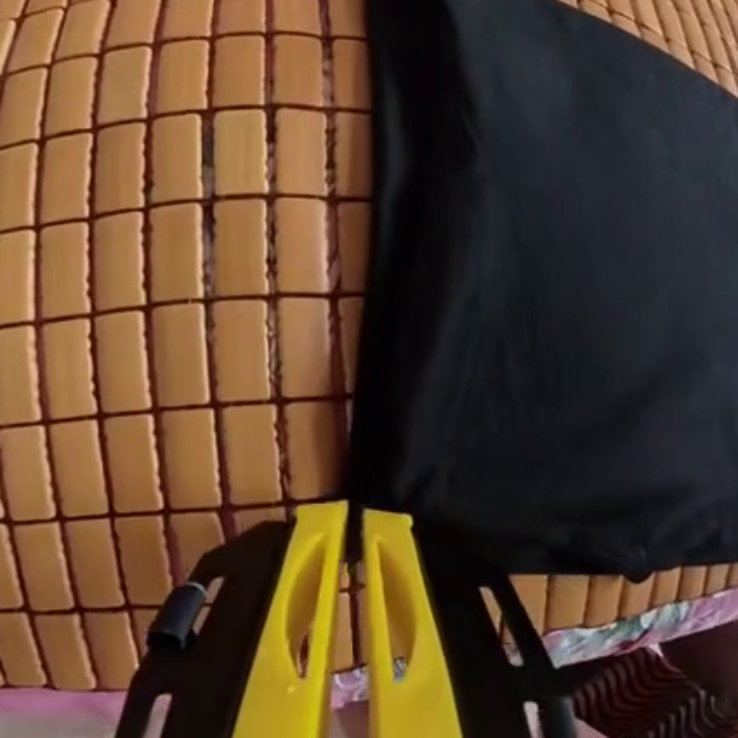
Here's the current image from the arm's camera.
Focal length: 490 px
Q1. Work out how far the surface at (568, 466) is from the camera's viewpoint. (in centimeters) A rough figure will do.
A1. around 23 centimeters

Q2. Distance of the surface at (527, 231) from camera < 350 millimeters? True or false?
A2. true

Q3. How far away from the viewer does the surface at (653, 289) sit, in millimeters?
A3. around 247 millimeters

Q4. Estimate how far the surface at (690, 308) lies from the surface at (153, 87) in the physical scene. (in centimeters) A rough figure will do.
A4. around 30 centimeters

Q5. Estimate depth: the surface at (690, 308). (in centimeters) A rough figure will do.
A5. around 25 centimeters

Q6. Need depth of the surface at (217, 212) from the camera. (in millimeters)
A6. around 198 millimeters

